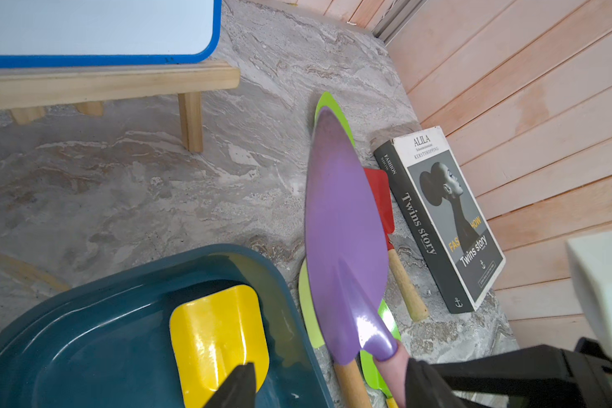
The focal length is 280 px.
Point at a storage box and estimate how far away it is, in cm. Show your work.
Pixel: (460, 249)
Edge pixels: (405, 135), (483, 298)
Size in the image = √((483 - 405)² + (298 - 135)²) = 181 px
Physical size ≈ 26.9 cm
Depth = focal length × physical size / size in the image = 280 × 26.9 / 181 = 41.6 cm
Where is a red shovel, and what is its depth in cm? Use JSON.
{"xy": [377, 177], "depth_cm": 41.0}
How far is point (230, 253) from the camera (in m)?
0.198
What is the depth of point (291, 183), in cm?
33.1
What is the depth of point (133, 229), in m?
0.222
